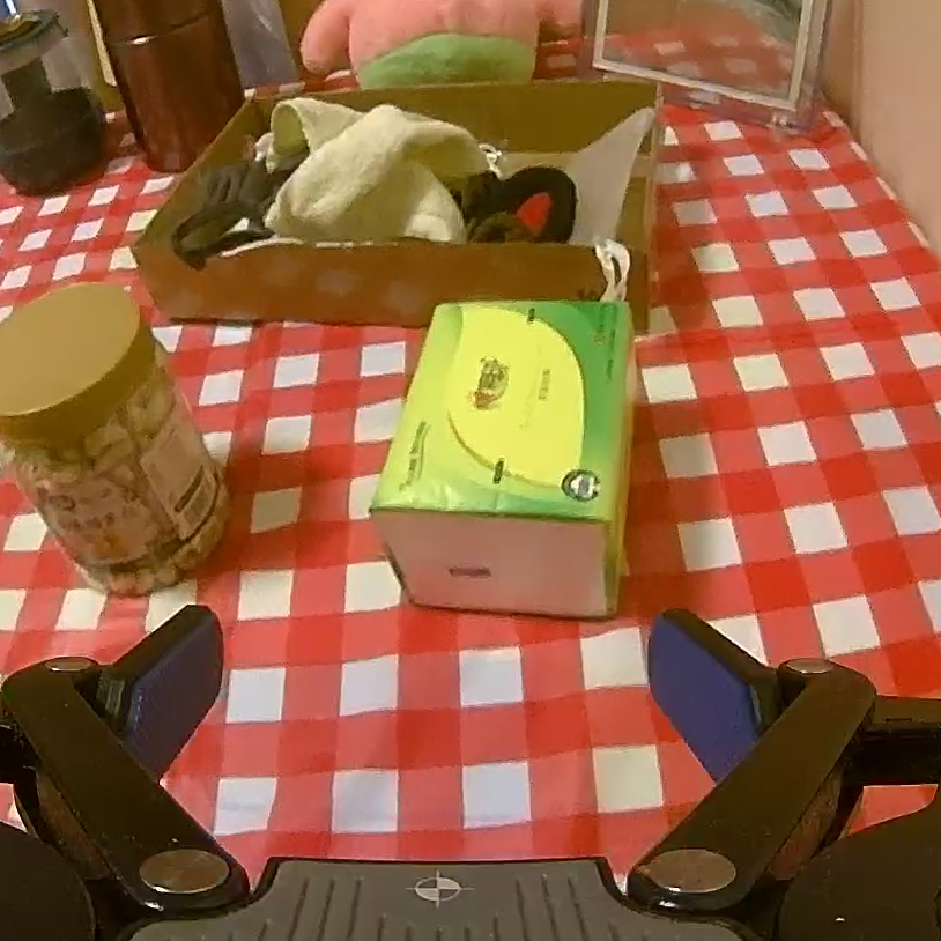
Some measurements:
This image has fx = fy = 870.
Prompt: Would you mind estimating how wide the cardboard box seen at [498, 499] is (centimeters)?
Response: 9.9 cm.

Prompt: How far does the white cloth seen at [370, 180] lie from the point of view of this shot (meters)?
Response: 0.512 m.

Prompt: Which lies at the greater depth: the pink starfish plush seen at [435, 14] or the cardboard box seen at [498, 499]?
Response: The pink starfish plush.

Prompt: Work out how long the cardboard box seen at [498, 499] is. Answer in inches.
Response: 5.6 in.

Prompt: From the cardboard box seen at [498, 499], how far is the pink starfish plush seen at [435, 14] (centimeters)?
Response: 47.5 cm.

